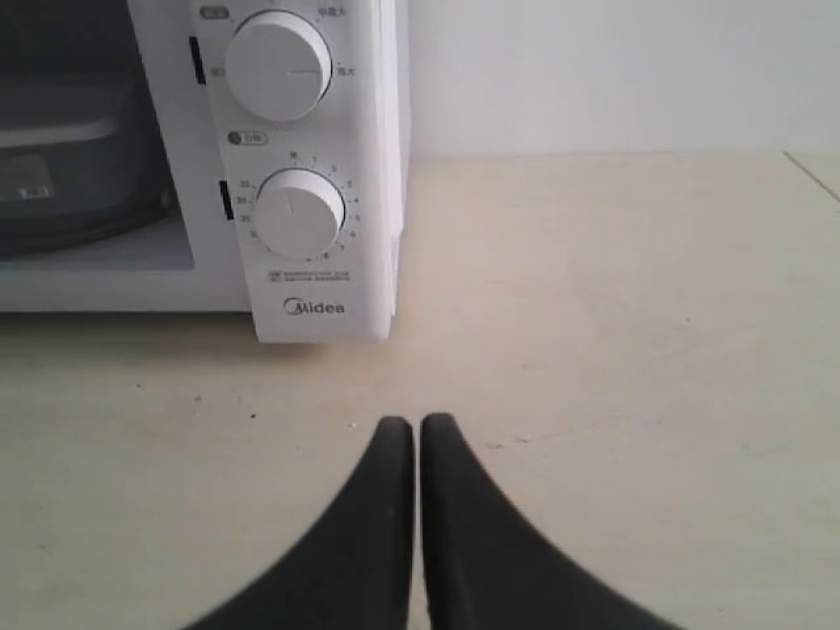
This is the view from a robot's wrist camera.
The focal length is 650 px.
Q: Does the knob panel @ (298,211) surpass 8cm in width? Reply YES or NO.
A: NO
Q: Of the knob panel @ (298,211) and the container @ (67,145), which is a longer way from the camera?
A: the container
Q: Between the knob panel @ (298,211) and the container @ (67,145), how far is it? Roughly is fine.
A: 19cm
